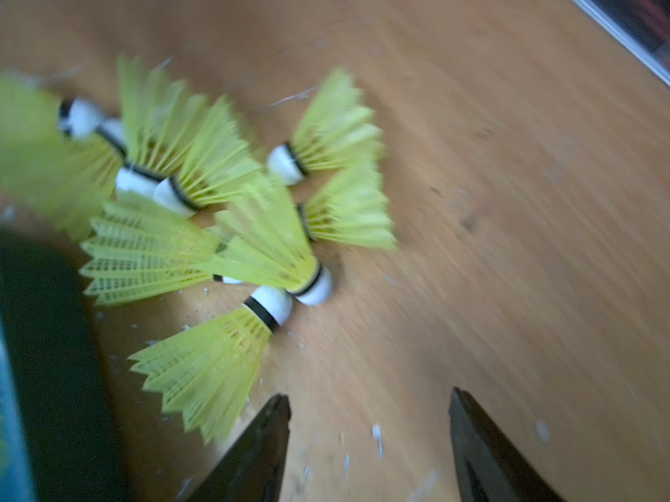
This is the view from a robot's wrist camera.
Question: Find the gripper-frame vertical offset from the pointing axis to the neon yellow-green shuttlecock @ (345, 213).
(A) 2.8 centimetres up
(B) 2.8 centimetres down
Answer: (A) 2.8 centimetres up

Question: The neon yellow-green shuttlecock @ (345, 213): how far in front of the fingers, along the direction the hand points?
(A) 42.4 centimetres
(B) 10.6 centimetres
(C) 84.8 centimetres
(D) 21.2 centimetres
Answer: (B) 10.6 centimetres

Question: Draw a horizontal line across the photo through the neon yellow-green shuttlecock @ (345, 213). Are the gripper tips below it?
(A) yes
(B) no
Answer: (A) yes

